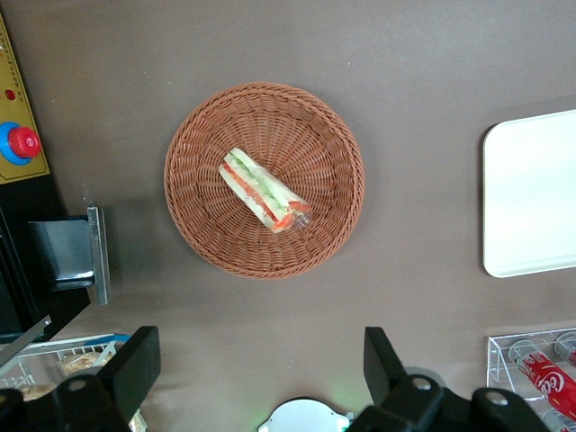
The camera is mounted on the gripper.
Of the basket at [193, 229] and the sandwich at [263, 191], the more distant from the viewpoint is the basket.
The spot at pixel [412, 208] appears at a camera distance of 57.6 cm.
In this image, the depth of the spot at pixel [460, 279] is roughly 61.6 cm.
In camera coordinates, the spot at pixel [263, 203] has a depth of 46.5 cm.
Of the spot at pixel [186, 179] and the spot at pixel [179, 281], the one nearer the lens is the spot at pixel [186, 179].
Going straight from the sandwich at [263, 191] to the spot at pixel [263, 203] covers 1.8 cm.
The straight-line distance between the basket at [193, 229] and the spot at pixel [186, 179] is 7.7 cm.
